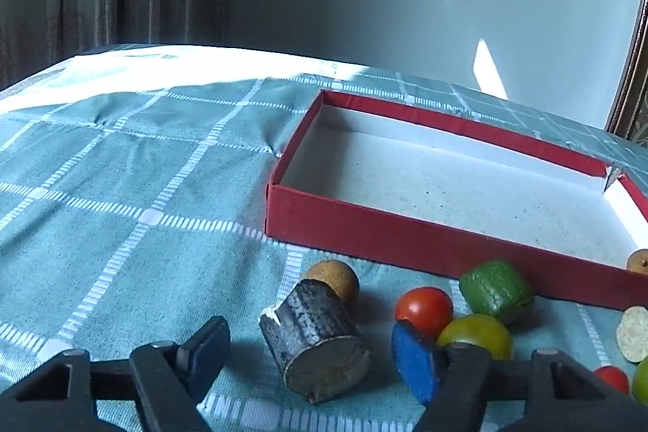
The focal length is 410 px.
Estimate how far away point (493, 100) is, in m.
0.586
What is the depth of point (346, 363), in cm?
13.8
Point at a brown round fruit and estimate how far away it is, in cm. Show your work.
Pixel: (337, 274)
Endpoints: (314, 264), (358, 291)
Size in the image = sqrt((358 - 314)**2 + (291 - 264)**2) = 52 px
Physical size ~ 2.3 cm
Distance = focal length * physical size / size in the image = 410 * 2.3 / 52 = 18.1 cm
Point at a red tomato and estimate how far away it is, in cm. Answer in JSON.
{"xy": [616, 373], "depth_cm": 14.0}
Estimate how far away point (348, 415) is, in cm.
14.2
